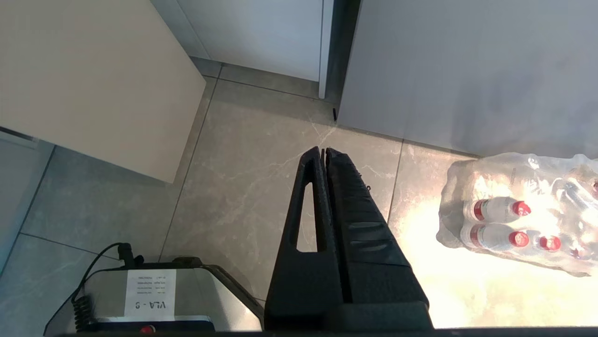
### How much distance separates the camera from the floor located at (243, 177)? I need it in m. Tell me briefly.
The depth of the floor located at (243, 177) is 0.843m.

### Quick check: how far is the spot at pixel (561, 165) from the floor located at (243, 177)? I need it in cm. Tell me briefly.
distance from the spot at pixel (561, 165) to the floor located at (243, 177) is roughly 75.1cm

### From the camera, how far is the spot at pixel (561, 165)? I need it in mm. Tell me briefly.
Relative to the camera, the spot at pixel (561, 165) sits at a depth of 628mm.

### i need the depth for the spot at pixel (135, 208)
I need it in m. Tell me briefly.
The depth of the spot at pixel (135, 208) is 0.840m.

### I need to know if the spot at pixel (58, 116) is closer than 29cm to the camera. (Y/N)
N

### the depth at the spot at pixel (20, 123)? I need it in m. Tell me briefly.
The spot at pixel (20, 123) has a depth from the camera of 0.375m.

